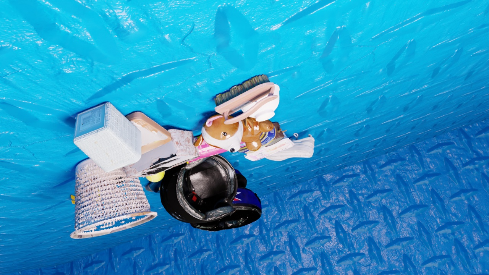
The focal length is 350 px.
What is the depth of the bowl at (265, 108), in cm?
89.1
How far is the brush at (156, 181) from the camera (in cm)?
129.9
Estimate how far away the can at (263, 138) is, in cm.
112.6
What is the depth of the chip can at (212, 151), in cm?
105.7
